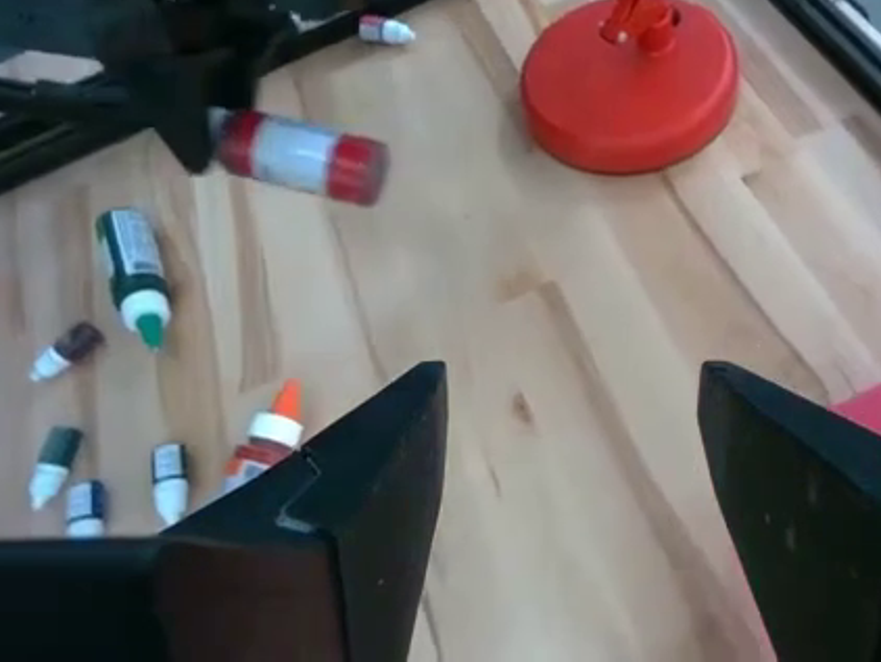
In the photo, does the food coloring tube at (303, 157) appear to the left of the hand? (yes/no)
Yes
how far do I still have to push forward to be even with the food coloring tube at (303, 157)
0.235 metres or so.
